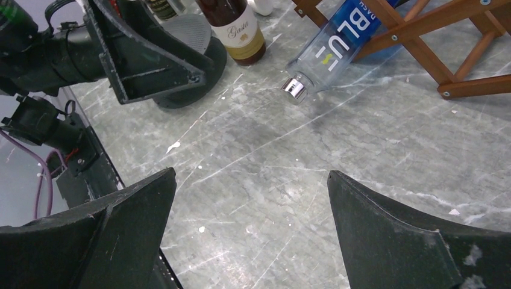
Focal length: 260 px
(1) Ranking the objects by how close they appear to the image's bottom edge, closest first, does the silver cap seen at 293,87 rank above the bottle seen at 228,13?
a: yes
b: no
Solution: a
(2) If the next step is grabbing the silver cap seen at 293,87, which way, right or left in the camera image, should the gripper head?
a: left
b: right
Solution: b
